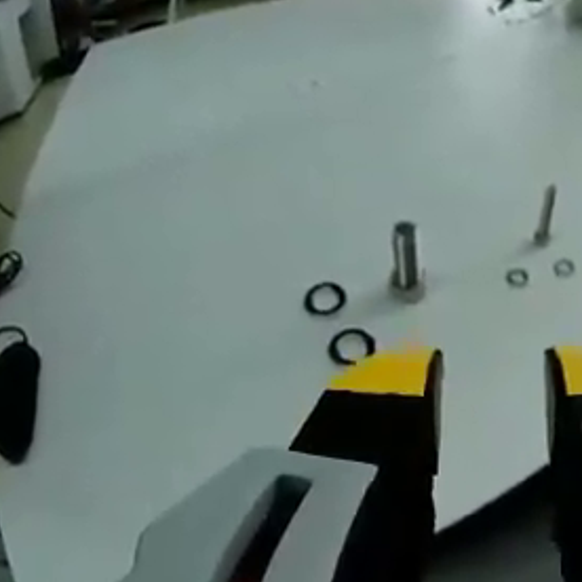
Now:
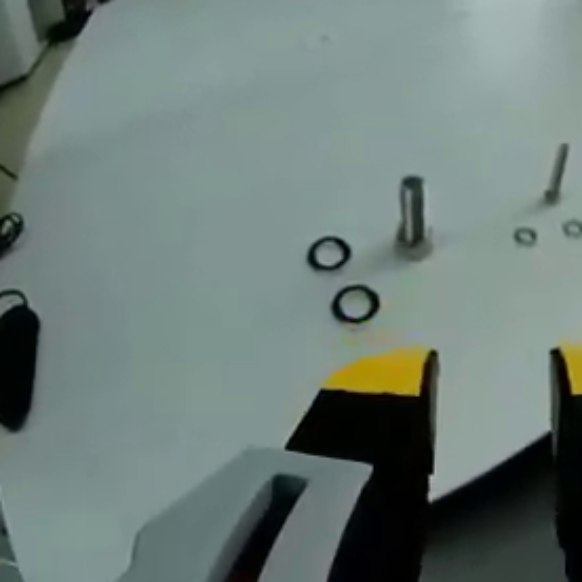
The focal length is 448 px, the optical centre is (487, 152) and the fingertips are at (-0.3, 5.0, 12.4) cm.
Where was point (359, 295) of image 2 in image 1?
[356, 338]
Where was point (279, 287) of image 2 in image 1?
[273, 330]
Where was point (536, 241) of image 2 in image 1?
[528, 281]
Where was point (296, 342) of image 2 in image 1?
[290, 384]
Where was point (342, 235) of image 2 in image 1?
[338, 280]
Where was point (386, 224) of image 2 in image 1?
[380, 269]
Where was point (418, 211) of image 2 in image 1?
[411, 256]
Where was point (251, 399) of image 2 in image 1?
[245, 433]
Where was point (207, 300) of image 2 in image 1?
[204, 343]
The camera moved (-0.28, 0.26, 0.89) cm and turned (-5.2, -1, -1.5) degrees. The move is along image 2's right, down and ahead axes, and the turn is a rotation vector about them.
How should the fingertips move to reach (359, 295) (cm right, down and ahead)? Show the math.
In image 1: (356, 338)
Lens distortion: too large to triangulate
Estimated depth ≈ 30.5 cm
Right of the camera ≈ -9.3 cm
Down from the camera ≈ 10.4 cm
From the fingertips = (right, down, depth) - fingertips = (-9.3, 10.4, 30.5) - (-0.3, 5.0, 12.4) = (-9.0, 5.4, 18.1) cm
Would closing now pinch that exact spot? no
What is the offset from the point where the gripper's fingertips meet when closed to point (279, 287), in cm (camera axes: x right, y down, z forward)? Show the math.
In image 1: (273, 330)
Lens distortion: too large to triangulate
Estimated depth ≈ 30.0 cm
Right of the camera ≈ -15.7 cm
Down from the camera ≈ 10.2 cm
From the fingertips = (right, down, depth) - fingertips = (-15.7, 10.2, 30.0) - (-0.3, 5.0, 12.4) = (-15.4, 5.2, 17.6) cm
Would closing now pinch that exact spot? no
